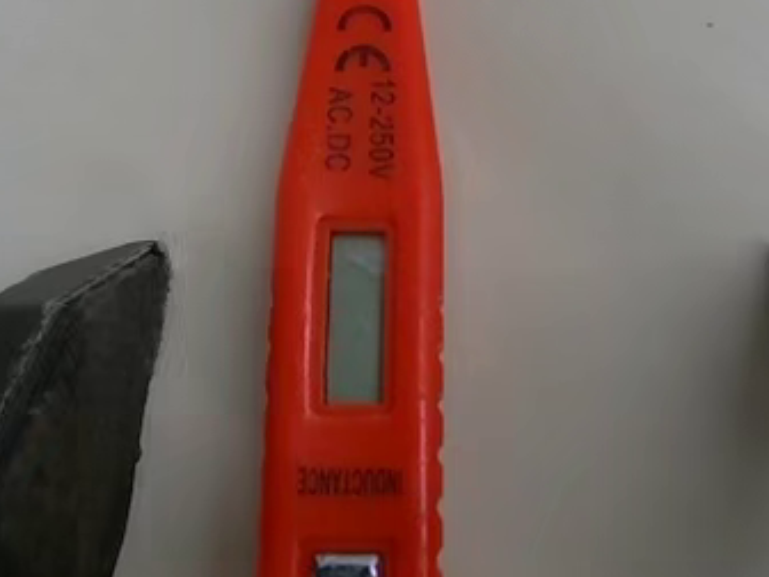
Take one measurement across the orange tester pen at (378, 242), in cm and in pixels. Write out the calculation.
Physical size ≈ 1.6 cm
Opposite edges: (275, 242), (440, 242)
Size in the image = 440 − 275 = 165 px
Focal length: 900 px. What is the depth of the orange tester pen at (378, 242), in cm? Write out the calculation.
Depth = focal length × physical size / size in the image = 900 × 1.6 / 165 = 8.7 cm
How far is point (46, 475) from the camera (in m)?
0.067
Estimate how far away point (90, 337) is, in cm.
7.7
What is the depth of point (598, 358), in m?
0.095
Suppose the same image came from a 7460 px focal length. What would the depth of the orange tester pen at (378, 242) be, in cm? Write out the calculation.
Depth = focal length × physical size / size in the image = 7460 × 1.6 / 165 = 72.3 cm
